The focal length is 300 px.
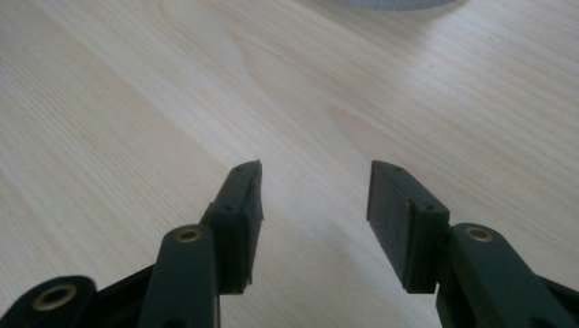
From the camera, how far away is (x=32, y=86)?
0.185 meters

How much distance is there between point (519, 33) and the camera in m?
0.188

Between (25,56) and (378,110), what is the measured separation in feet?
0.755

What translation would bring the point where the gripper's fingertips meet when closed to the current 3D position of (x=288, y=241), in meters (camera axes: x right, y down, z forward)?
(-0.009, 0.031, 0.031)

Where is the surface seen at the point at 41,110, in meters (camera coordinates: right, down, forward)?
(-0.149, -0.033, 0.178)

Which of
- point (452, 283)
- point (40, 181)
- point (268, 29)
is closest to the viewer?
point (452, 283)

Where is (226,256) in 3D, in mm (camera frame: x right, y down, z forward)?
(-16, 23, 73)

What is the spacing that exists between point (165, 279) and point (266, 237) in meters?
0.092

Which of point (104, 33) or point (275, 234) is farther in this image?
point (104, 33)

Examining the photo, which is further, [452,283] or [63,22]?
[63,22]

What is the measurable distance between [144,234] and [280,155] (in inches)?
3.14

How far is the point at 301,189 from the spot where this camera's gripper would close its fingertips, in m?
0.042

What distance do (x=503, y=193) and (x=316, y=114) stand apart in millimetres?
104

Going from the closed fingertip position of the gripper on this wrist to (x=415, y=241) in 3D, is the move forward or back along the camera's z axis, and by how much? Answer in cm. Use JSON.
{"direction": "back", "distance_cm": 3.9}

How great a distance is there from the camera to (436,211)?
0.071 m

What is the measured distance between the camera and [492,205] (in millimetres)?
146

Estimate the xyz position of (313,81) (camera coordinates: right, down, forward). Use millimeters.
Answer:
(15, -50, 179)

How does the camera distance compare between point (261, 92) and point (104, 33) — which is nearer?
point (261, 92)

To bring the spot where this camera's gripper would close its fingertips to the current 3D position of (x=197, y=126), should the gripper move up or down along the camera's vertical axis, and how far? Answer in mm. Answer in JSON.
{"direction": "up", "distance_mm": 28}

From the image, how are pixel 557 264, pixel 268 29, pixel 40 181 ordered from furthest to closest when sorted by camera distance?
1. pixel 268 29
2. pixel 40 181
3. pixel 557 264

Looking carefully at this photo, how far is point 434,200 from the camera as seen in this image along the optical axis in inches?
2.99

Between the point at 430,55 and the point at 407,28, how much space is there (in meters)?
0.026

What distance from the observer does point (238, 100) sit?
0.176 m

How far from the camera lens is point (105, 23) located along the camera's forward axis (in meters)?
0.204

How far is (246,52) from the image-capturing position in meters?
0.190

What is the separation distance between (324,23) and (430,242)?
0.552ft

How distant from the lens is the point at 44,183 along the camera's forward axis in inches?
6.26
